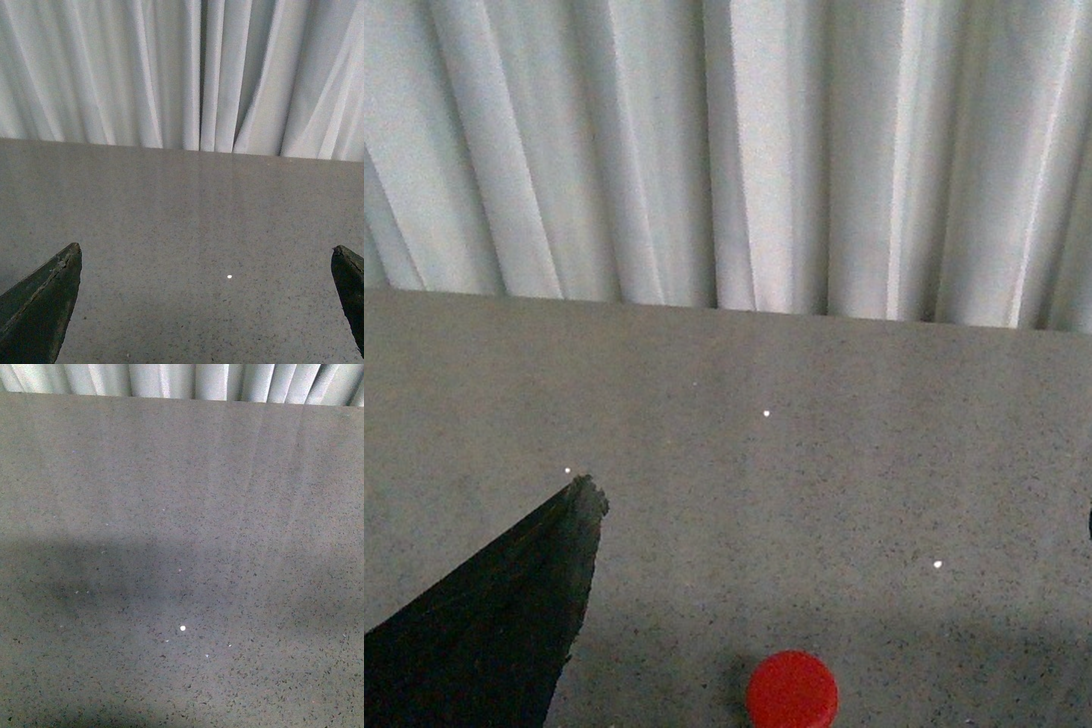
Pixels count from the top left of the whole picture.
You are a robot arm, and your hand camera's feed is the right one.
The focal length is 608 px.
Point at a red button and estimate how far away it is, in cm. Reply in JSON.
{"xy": [790, 692], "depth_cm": 24.5}
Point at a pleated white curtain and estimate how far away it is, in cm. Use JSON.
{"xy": [803, 152], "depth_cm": 63.0}
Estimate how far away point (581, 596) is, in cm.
9.4
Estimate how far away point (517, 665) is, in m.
0.077
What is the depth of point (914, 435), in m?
0.510
